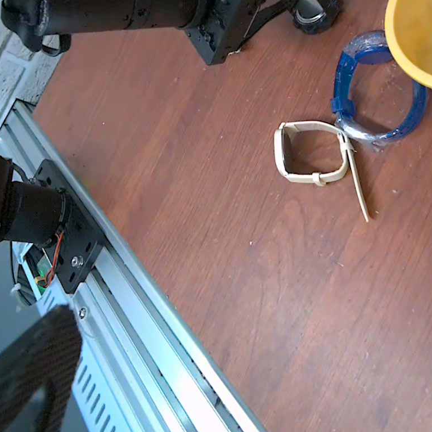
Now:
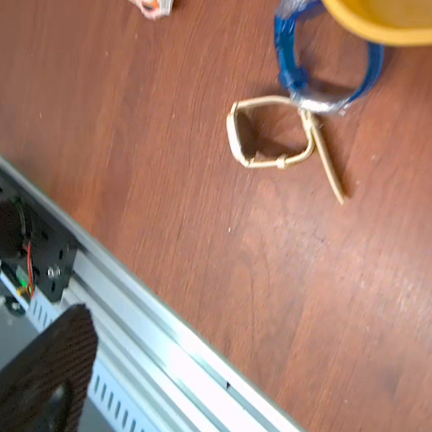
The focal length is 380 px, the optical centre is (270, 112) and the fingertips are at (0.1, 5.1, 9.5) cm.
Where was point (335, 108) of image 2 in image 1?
[371, 140]
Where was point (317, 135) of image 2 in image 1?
[351, 158]
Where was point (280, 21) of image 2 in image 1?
[345, 57]
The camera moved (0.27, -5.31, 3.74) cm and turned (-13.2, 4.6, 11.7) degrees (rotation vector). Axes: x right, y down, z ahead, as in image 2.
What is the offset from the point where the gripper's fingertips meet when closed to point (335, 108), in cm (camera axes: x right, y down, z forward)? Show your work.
In image 1: (371, 140)
Lens distortion: small
Without the rotation = (371, 140) rotated by (13.2, -4.6, -11.7) degrees = (335, 35)
Disparity in y = 35 - 108 = -73 px
Pixels from centre = 35 - 112 = -77 px
Depth = (focal length × move down - pixels from centre × move ahead) / disparity = (380 × (-5.31) - (-77) × 3.74) / (-73) = (-2017.8 - (-287.98)) / (-73) = -1729.82 / (-73) = 23.7 cm
Right of the camera = (x - centre x) × depth / focal length = (335 - 270) × 23.7 / 380 = 4.1 cm
Down from the camera = (y - centre y) × depth / focal length = (108 - 112) × 23.7 / 380 = -0.2 cm
From the fingertips = (right, down, depth) - fingertips = (4.1, -0.2, 23.7) - (0.1, 5.1, 9.5) = (4.0, -5.3, 14.2) cm
Is that point where the fingertips would close? no
